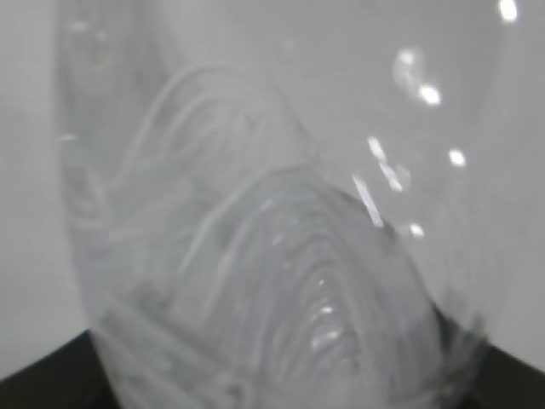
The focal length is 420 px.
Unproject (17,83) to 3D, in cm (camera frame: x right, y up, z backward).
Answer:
(-20.5, 8.4, -33.6)

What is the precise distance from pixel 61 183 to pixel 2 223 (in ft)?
0.199

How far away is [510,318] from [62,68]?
16.75 inches

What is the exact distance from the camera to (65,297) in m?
0.316

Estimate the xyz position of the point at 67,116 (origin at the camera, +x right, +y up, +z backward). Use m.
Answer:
(-0.174, 0.061, -0.355)

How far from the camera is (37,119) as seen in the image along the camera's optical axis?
34.4cm

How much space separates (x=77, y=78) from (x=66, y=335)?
8.25 inches

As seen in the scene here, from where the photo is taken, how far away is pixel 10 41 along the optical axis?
0.340m

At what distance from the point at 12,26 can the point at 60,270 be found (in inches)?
8.02

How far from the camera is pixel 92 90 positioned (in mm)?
358

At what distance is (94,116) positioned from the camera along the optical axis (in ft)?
1.156

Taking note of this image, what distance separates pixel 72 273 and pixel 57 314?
1.32 inches

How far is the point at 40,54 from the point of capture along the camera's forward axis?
36.5 centimetres

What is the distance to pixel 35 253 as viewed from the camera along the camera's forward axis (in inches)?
11.99

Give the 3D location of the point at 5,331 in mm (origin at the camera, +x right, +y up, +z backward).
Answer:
(-171, -91, -268)

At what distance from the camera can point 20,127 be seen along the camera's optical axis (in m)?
0.326

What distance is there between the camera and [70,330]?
1.022 feet
